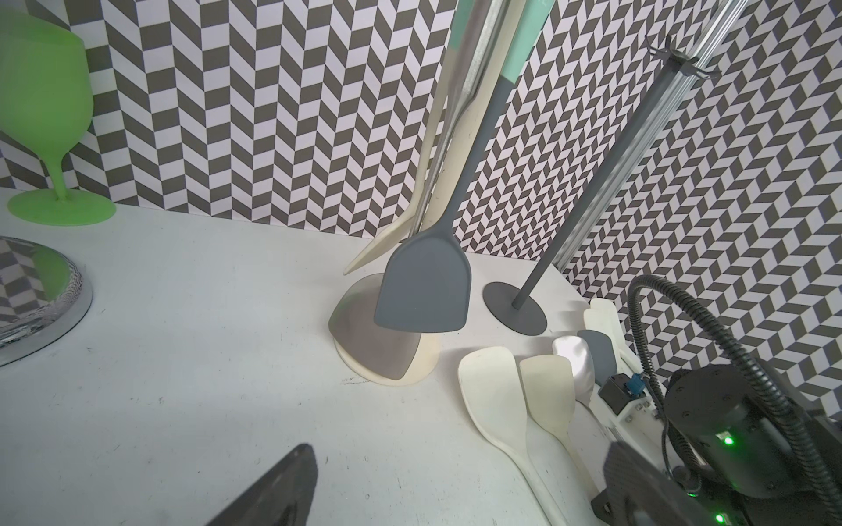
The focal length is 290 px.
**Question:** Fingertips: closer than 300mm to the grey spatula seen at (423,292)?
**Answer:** yes

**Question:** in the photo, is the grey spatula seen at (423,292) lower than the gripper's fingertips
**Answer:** no

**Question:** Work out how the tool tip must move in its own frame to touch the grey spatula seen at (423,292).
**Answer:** 19mm to the left; 49mm down; 183mm forward

